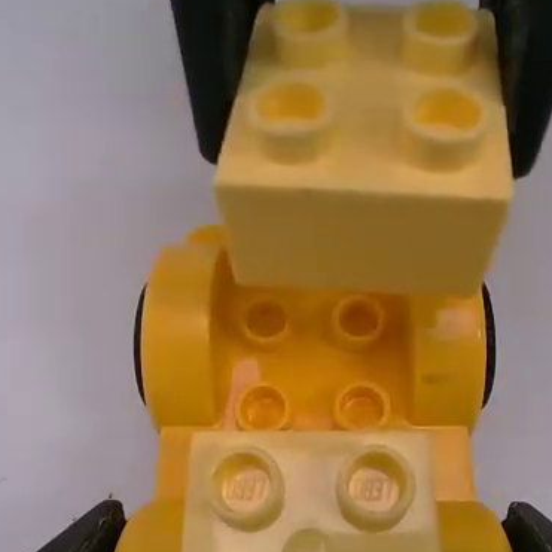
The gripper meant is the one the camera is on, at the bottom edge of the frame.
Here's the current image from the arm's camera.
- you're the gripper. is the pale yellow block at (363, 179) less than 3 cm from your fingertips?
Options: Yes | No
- No
